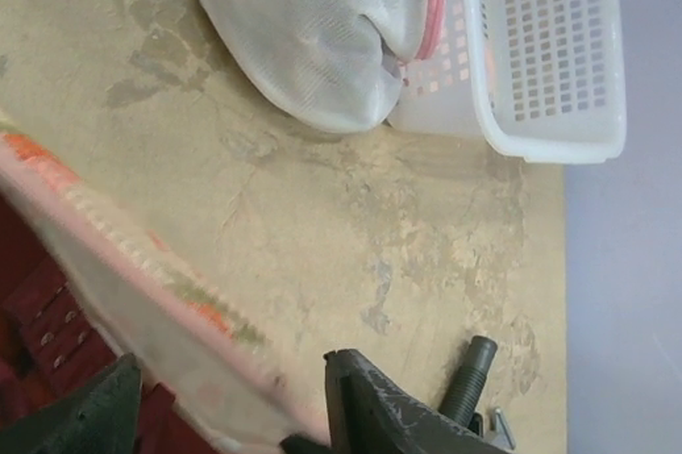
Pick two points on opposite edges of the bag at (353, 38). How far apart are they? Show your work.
True span: about 11.9 cm
Edges: (223, 38), (437, 38)
Apparent span = 437 - 223 = 214 px
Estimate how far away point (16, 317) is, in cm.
22.5
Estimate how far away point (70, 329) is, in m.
0.246
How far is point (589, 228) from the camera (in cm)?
67.7
